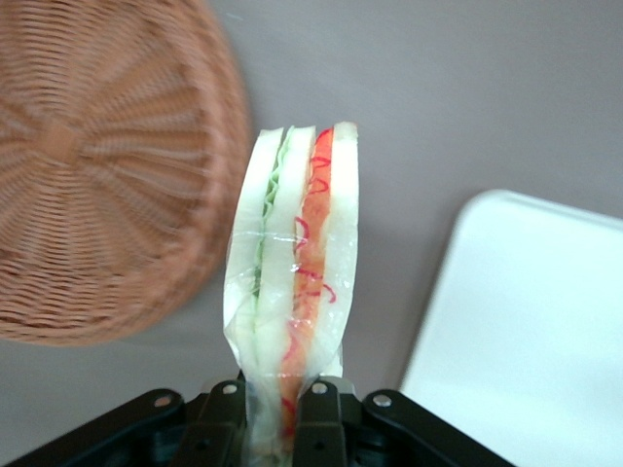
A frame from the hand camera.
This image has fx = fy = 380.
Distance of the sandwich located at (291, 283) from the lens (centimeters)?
13.5 centimetres.
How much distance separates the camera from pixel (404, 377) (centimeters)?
34.4 centimetres.
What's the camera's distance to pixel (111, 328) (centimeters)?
27.0 centimetres.
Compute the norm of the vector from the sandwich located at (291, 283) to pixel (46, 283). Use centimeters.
26.7 centimetres.
